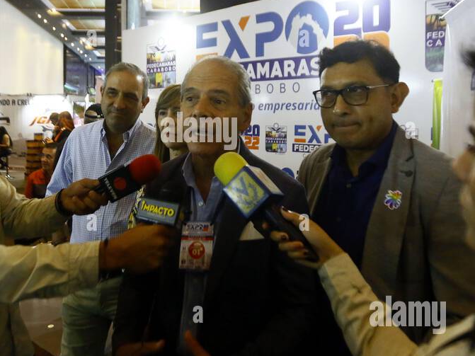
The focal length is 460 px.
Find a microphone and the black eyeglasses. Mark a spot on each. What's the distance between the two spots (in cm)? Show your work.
Microphone: pixel (256, 197), depth: about 70.3 cm
Black eyeglasses: pixel (347, 95), depth: about 96.8 cm
Offset in the image plane: about 29.7 cm
Depth offset = 96.8 - 70.3 = 26.5 cm
Total distance = sqrt(offset in the image plane^2 + depth offset^2) = sqrt(29.7^2 + 26.5^2) = 39.8 cm
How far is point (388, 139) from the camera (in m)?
0.961
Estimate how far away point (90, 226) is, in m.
1.380
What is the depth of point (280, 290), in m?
0.820
